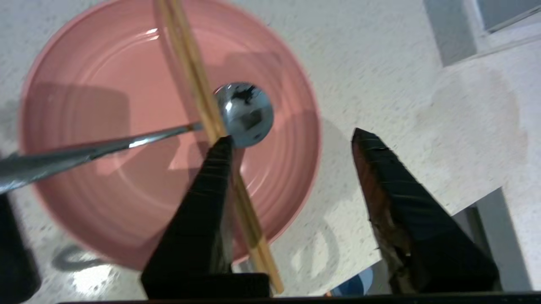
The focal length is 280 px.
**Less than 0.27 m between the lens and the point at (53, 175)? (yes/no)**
yes

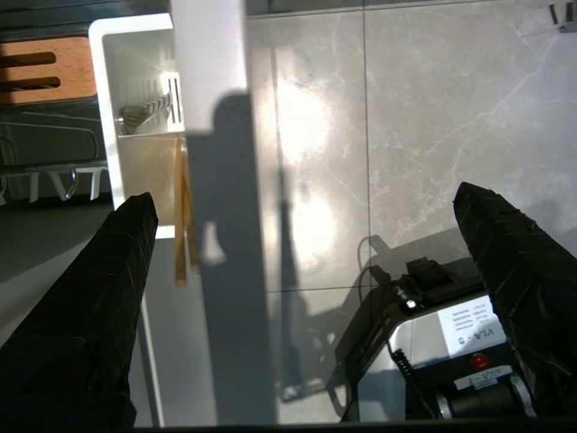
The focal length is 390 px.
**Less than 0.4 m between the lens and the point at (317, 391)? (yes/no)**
no

